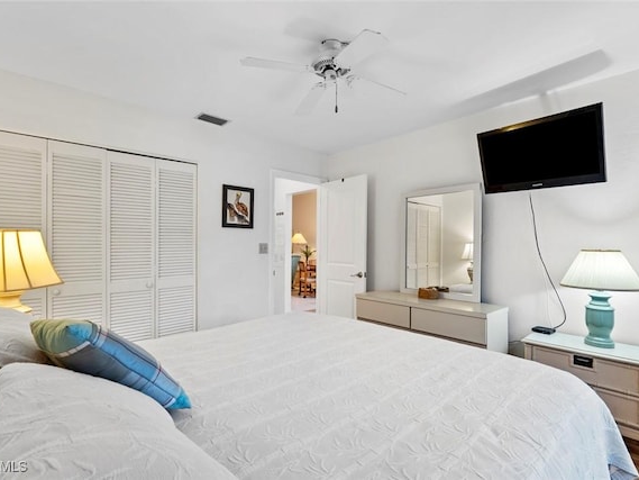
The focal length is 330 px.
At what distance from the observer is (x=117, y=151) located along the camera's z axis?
107 inches

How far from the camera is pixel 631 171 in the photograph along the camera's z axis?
2.33m

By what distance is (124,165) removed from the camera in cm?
275

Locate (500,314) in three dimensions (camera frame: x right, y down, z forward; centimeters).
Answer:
(146, 60, 271)

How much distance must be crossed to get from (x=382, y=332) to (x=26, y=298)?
8.20ft

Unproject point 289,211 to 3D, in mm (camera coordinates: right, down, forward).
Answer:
(-519, -475, 5509)

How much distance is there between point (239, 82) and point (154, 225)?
1.46m

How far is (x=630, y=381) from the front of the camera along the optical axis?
6.63 feet

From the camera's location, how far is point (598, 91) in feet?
8.09

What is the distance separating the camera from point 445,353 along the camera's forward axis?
1.73m

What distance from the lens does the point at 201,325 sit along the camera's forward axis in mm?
3214

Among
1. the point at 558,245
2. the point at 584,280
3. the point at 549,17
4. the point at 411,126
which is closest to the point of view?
the point at 549,17

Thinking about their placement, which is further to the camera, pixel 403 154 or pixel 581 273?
pixel 403 154

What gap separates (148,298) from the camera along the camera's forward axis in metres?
2.89

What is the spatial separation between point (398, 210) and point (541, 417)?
277 cm

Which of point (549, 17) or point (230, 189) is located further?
point (230, 189)

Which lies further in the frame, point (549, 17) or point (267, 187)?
point (267, 187)

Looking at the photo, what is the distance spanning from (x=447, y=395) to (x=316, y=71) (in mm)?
1924

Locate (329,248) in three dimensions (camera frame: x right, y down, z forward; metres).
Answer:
(0.13, 0.12, 4.25)

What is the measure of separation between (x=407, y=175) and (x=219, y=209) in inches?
80.8

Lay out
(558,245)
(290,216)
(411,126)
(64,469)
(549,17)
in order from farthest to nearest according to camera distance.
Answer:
1. (290,216)
2. (411,126)
3. (558,245)
4. (549,17)
5. (64,469)

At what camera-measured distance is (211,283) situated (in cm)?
331

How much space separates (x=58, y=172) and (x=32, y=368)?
2.22 metres
